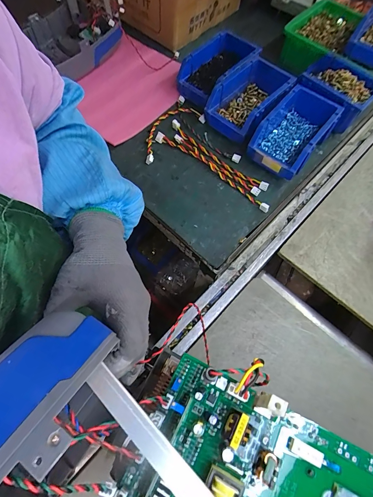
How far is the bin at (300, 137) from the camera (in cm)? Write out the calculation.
Edge pixels: (320, 95), (262, 167)
True span ≈ 17.9 cm
Span in the image = √((320 - 262)² + (167 - 95)²) = 92 px
Focal length ≈ 290 px
Distance = focal length × true span / span in the image = 290 × 17.9 / 92 = 56.4 cm
